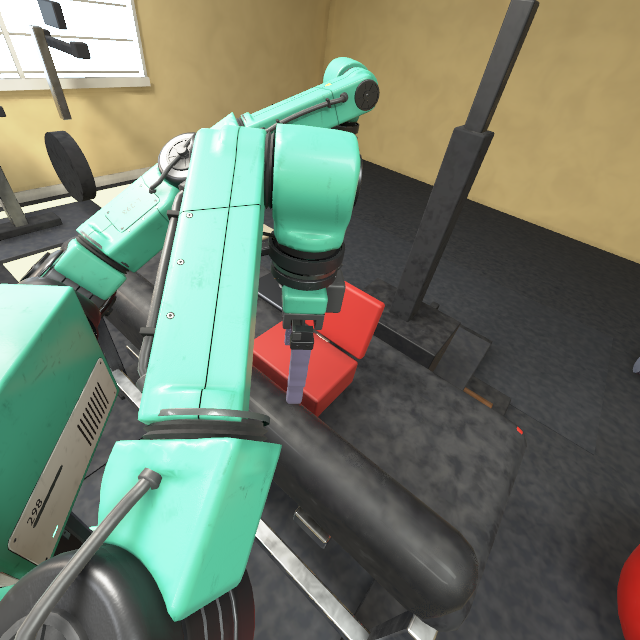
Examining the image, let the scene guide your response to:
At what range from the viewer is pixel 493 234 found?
3.803 metres

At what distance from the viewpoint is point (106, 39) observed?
9.446ft

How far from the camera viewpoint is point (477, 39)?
3.710 meters

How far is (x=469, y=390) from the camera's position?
201.0 centimetres

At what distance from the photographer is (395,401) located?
95.5 cm

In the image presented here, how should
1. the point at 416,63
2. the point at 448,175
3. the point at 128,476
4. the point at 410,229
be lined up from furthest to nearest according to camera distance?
the point at 416,63, the point at 410,229, the point at 448,175, the point at 128,476

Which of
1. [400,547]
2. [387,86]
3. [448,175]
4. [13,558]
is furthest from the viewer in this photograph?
[387,86]

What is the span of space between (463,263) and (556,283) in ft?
2.897

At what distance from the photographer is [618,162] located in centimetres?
346.2

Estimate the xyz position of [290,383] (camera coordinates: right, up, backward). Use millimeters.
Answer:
(-31, -67, -355)

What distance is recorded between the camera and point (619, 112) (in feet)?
10.811

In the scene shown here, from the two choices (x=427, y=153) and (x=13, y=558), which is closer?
(x=13, y=558)

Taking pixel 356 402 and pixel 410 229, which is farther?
pixel 410 229

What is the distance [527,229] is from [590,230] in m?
0.649

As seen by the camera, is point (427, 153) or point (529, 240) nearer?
point (529, 240)

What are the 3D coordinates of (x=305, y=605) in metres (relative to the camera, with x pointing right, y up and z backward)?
(-0.053, -1.045, -1.227)

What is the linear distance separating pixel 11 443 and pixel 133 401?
4.543ft

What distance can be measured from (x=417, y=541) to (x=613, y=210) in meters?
4.614

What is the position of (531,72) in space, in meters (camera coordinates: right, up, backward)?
(2.246, 2.629, -3.559)

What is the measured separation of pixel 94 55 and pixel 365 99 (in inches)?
144.23

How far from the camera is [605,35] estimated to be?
3.124m

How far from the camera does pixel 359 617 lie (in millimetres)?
1191

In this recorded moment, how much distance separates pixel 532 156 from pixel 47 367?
16.017ft
